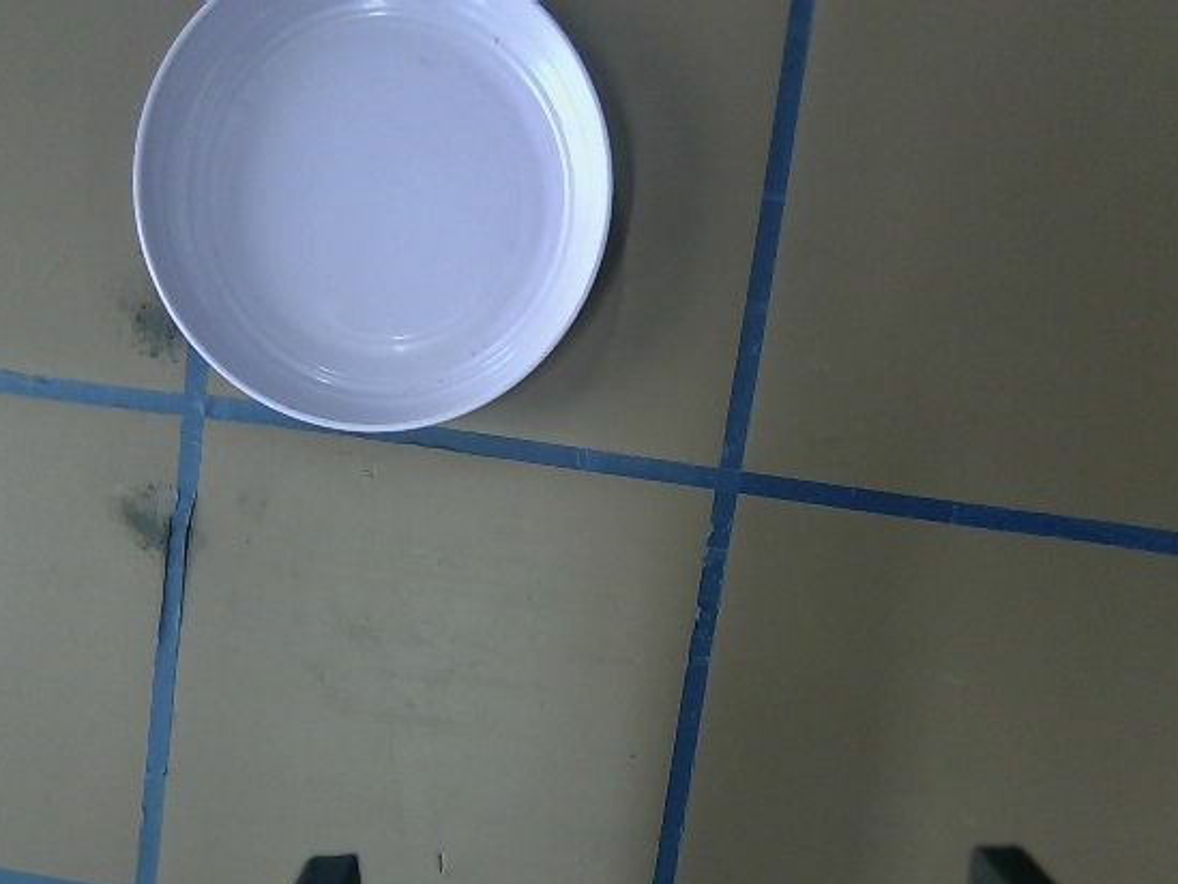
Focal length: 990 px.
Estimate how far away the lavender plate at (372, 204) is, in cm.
41.6
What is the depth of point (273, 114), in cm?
42.7
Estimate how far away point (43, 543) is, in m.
0.459
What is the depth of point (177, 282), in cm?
42.1
